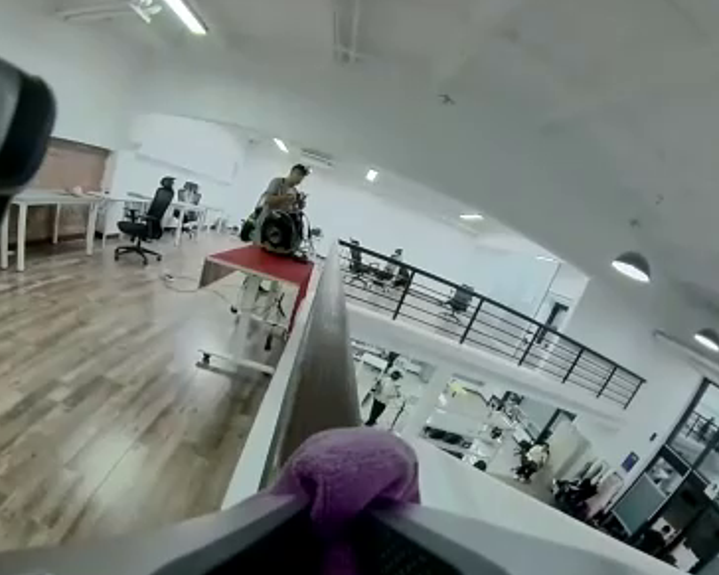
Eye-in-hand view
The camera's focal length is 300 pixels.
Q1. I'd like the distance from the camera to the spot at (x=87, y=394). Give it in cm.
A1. 116.1 cm.

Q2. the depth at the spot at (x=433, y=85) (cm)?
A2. 361.3 cm.

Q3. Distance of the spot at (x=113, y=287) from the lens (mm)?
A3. 2526 mm.

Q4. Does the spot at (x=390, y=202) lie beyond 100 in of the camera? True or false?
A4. True.

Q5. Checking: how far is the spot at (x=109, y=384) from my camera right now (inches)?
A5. 51.4 in.

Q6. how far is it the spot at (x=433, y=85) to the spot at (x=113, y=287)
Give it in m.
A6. 4.426 m.

